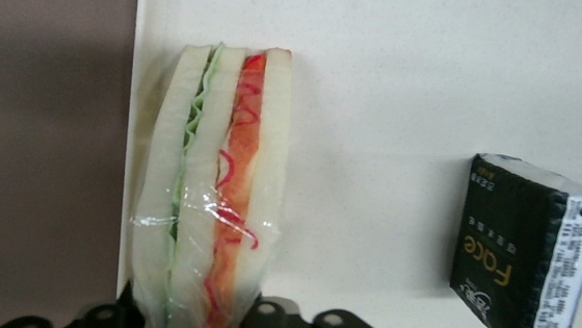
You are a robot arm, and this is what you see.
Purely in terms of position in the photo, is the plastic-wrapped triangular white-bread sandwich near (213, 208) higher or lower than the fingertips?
higher
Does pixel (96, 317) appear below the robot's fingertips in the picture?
yes
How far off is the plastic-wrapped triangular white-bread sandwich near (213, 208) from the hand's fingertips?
55mm
